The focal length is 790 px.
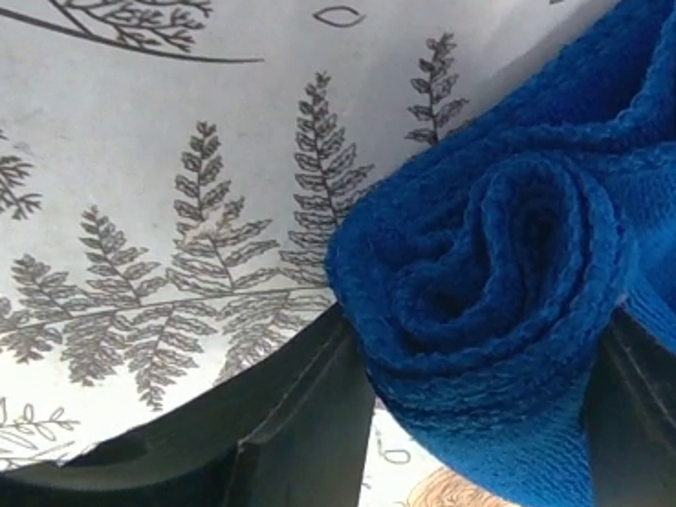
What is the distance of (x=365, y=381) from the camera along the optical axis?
5.22 inches

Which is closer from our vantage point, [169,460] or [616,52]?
[169,460]

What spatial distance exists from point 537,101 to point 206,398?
6.8cm

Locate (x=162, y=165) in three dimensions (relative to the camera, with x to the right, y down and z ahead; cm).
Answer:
(-2.5, -1.3, 12.0)

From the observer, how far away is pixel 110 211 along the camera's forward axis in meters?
0.123

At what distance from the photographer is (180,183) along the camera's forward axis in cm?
12.3

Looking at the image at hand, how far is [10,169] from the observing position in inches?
4.50

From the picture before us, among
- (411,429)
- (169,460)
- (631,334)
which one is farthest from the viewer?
(411,429)

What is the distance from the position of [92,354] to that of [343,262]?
0.045m

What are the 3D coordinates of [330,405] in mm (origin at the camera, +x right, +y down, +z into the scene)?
(0, 19, 105)

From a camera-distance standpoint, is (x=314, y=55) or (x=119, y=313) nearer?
(x=314, y=55)

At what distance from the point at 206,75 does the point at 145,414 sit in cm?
7.1

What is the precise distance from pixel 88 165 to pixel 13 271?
0.84 inches

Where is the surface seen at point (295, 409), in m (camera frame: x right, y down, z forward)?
(-0.004, 0.017, 0.091)

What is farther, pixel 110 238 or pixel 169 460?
pixel 110 238

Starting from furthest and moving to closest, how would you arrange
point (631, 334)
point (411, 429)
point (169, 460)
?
1. point (411, 429)
2. point (631, 334)
3. point (169, 460)

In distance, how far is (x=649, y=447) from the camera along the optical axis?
0.077 m

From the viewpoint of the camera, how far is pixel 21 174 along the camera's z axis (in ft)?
0.378

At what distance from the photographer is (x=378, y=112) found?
0.406 ft

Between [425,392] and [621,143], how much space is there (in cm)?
5.2

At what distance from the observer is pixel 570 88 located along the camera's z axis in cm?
12.3

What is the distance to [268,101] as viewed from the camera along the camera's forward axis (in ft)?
0.385

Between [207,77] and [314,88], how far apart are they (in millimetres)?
15
